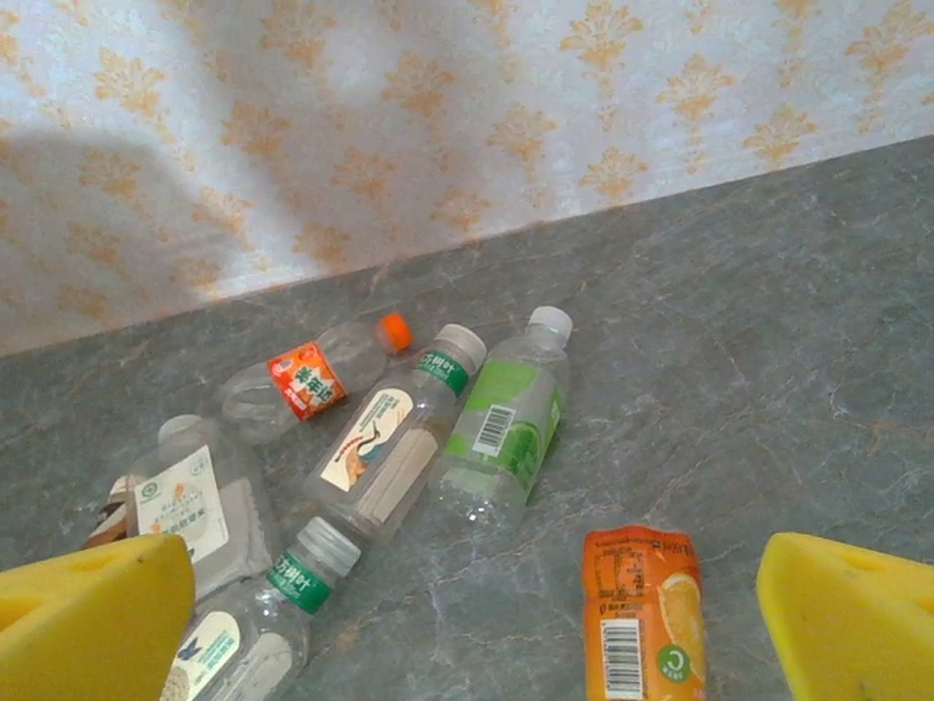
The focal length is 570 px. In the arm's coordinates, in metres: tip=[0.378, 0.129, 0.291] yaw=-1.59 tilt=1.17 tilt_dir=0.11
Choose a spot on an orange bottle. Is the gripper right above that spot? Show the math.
Orange bottle: at (642, 615)
Where the gripper would land: below the picture
Error right in the picture ≈ 0.022 m
Error up in the picture ≈ 0.042 m
Picture right, in the arm's axes = (cos(yaw), sin(yaw)) = (cos(-1.59), sin(-1.59)) = (-0.019, -1.000)
Picture up, in the arm's axes = (-sin(yaw), cos(yaw)) = (1.000, -0.019)
Move = error right × picture right + error up × picture up = 0.022 × (-0.019, -1.000) + 0.042 × (1.000, -0.019) = (0.042, -0.023) m
Target = tip + move = (0.378, 0.129) + (0.042, -0.023) = (0.420, 0.106) m
Distance to move = √(0.042² + (-0.023)²) = 0.048 m
Lined up (within 0.02 m)? 0.048 ≥ 0.02, so no
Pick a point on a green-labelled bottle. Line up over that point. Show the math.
Green-labelled bottle: at (504, 424)
Where the gripper would land: below the picture
Error right in the picture ≈ -0.042 m
Error up in the picture ≈ 0.159 m
Picture right, in the arm's axes = (cos(yaw), sin(yaw)) = (cos(-1.59), sin(-1.59)) = (-0.019, -1.000)
Picture up, in the arm's axes = (-sin(yaw), cos(yaw)) = (1.000, -0.019)
Move = error right × picture right + error up × picture up = -0.042 × (-0.019, -1.000) + 0.159 × (1.000, -0.019) = (0.160, 0.039) m
Target = tip + move = (0.378, 0.129) + (0.160, 0.039) = (0.538, 0.168) m
Distance to move = √(0.160² + 0.039²) = 0.165 m
Lined up before moving (within 0.02 m)? 0.165 ≥ 0.02, so no
